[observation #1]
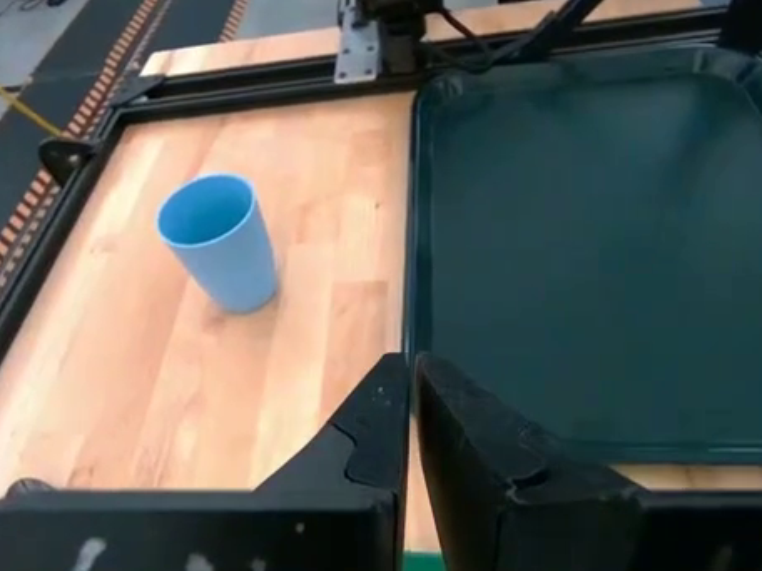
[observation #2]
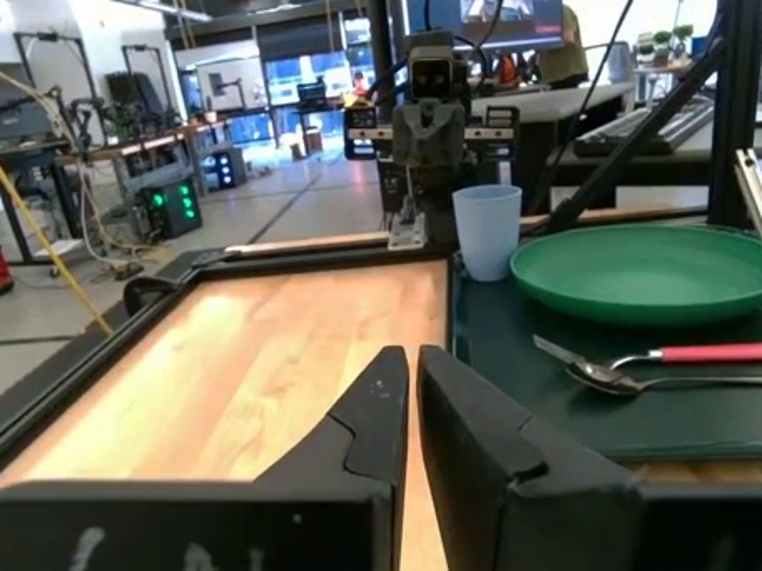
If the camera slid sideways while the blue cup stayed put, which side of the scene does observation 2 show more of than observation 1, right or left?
left
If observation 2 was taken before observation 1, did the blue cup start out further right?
yes
